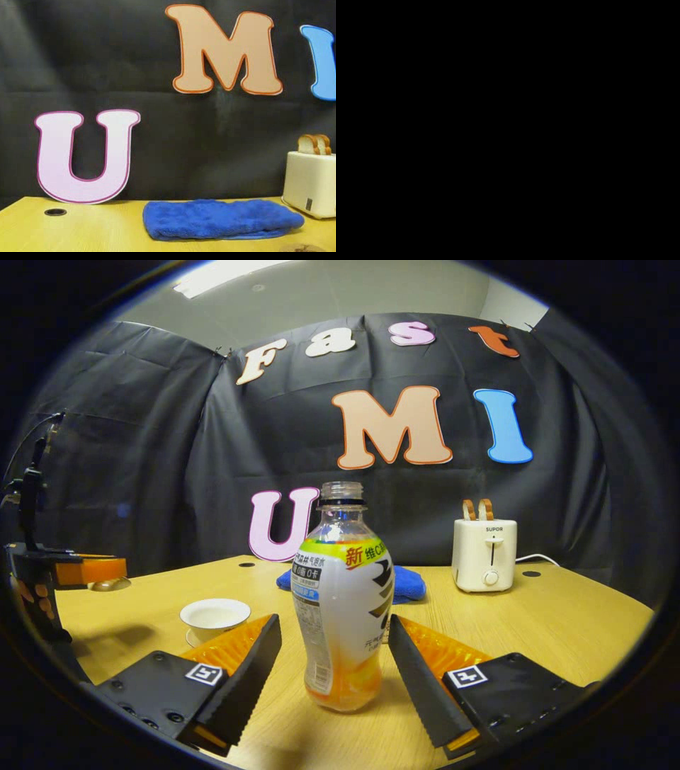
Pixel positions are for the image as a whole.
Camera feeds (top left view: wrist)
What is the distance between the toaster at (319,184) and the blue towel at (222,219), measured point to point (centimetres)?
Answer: 25.9
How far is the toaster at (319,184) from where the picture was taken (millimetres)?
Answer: 526
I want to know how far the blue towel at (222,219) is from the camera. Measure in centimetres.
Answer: 48.0
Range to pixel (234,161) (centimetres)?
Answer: 75.4
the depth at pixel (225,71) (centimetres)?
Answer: 75.0
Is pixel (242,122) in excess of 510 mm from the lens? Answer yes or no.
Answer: Yes.
